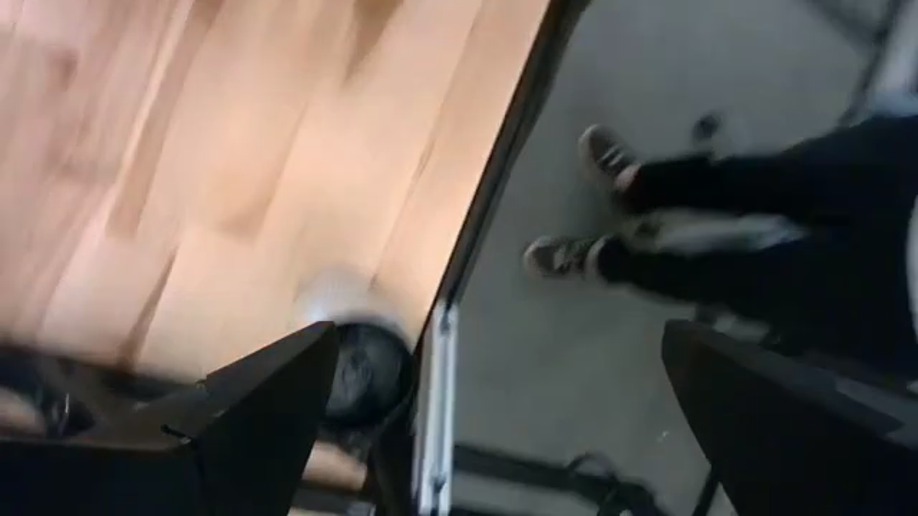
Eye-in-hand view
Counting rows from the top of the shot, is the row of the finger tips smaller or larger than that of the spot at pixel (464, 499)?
The row number is smaller for the finger tips.
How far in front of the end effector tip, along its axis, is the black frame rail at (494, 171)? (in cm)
It's 28.7 cm.
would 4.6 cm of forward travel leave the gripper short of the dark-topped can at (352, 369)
Yep.
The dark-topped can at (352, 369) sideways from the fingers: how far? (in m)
From here, 0.060 m left.
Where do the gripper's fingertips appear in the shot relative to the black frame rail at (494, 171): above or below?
In the shot, the gripper's fingertips are below the black frame rail at (494, 171).
